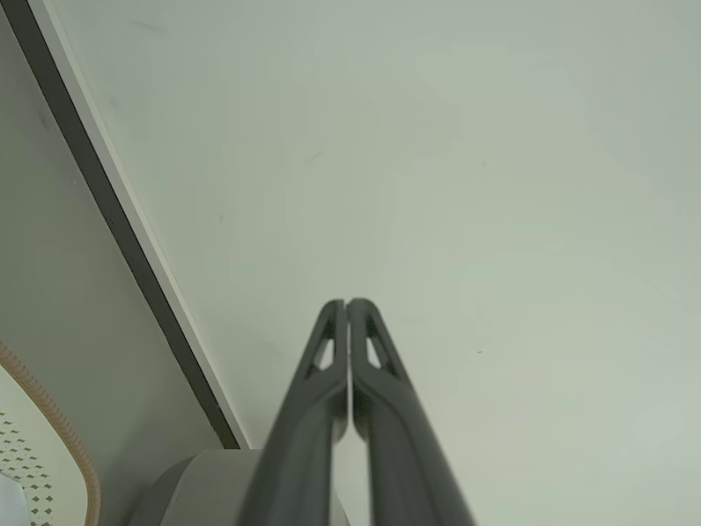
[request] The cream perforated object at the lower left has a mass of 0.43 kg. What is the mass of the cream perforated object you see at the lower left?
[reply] The cream perforated object has a mass of 0.43 kg.
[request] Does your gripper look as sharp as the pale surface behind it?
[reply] No, the gripper fingers look soft and somewhat blurred, while the small marks on the surface behind are clearer.
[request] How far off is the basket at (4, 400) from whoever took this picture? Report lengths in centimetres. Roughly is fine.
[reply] Around 38 cm
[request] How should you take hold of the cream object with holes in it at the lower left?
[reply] Grip it gently by its rim and keep it level so that anything inside doesn't spill.
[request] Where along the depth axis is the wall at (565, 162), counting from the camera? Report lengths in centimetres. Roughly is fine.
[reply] Around 62 cm
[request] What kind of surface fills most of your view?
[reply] A plain, pale, lightly marked panel or wall
